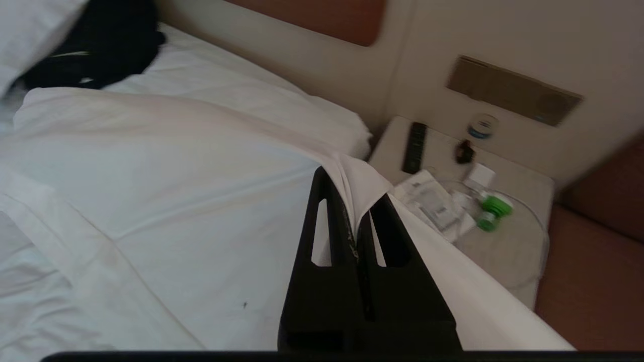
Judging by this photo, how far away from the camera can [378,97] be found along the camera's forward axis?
36.92 inches

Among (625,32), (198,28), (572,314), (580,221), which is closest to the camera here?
(625,32)

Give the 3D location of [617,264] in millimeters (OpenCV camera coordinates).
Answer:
(741, 208, 804)

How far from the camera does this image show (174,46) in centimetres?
99.3

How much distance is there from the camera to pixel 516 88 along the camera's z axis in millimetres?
716

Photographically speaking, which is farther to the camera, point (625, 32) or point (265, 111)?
point (265, 111)

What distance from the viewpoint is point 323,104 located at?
0.911 meters

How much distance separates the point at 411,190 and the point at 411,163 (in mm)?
87

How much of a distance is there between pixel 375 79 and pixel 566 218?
24.94 inches

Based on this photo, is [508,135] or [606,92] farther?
[508,135]

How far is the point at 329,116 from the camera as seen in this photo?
87.3 centimetres

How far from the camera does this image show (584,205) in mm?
842

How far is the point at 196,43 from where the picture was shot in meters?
1.021

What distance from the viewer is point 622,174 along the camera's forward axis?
730mm

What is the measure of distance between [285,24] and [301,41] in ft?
0.203

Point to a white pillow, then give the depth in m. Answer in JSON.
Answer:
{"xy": [30, 30], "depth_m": 0.720}

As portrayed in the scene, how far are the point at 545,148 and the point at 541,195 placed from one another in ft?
0.422

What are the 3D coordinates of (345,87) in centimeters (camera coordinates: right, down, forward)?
(6.7, -28.2, 96.7)
